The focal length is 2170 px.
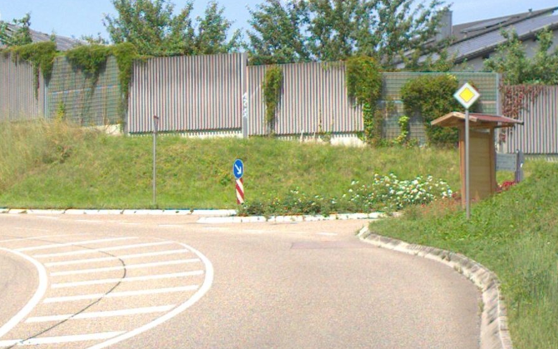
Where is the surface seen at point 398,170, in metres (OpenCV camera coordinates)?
(4.37, -0.13, 79.67)

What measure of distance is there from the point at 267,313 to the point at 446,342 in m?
4.53

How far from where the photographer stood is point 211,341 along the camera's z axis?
20.6m

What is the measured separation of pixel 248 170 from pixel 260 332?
57.8 m

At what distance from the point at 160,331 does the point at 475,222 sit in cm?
2326

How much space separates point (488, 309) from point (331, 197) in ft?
131

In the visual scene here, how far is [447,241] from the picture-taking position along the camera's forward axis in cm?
4185

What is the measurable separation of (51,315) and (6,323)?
1456mm

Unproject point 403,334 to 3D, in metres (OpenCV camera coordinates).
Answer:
(1.26, 1.61, 21.98)

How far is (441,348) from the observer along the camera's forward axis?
20.4 meters

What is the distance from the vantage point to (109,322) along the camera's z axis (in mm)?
23357

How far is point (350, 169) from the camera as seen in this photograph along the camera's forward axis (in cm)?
7966

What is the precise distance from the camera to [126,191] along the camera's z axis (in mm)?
79189

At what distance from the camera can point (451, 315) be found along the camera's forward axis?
976 inches

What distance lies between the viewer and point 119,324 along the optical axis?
23.0 meters

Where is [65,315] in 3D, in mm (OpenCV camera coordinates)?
(-2408, 1585, 24402)

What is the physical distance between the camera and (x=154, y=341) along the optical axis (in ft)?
67.7
